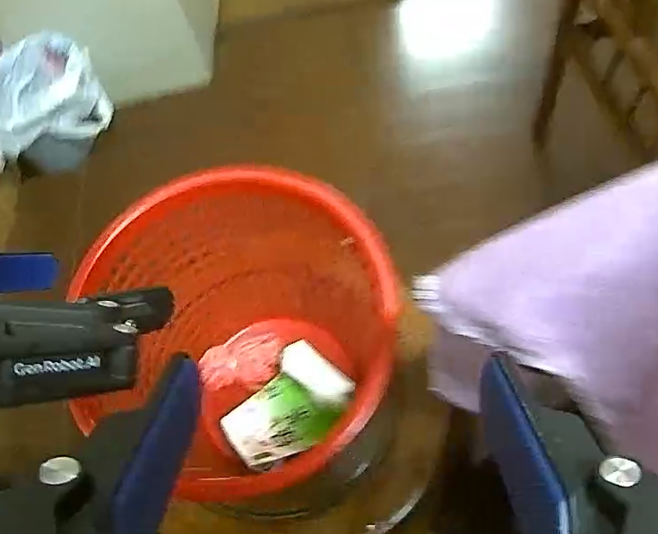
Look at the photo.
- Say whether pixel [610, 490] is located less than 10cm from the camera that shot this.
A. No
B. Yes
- B. Yes
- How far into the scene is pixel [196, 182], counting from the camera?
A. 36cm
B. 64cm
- A. 36cm
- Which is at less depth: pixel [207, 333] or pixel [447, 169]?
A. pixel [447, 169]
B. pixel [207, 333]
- B. pixel [207, 333]
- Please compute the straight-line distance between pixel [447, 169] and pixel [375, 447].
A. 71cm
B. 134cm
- A. 71cm
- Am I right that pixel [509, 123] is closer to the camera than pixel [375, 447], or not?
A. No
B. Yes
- A. No
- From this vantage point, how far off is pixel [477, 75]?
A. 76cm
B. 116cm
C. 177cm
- B. 116cm
